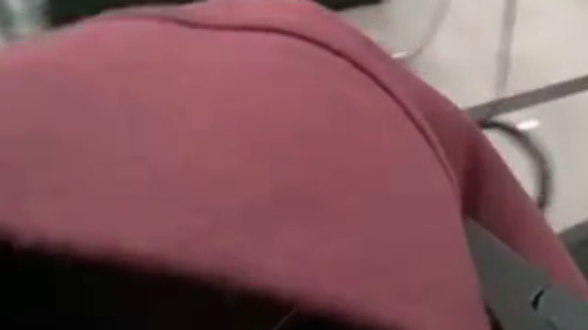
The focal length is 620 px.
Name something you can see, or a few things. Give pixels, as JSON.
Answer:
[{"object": "cloth", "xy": [228, 187]}]

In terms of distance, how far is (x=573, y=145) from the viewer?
71.72 inches

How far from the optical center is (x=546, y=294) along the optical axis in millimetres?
69

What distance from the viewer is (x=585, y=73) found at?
6.822ft

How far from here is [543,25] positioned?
7.687ft

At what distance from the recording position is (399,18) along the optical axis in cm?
251.2

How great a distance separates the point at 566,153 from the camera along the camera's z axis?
1806 mm

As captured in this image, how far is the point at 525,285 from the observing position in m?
0.07

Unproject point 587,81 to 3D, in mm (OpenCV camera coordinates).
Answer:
(1026, -291, 2044)

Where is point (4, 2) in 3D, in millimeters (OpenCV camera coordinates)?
(-1101, -628, 2462)

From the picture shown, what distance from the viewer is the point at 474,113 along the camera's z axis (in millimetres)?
2001
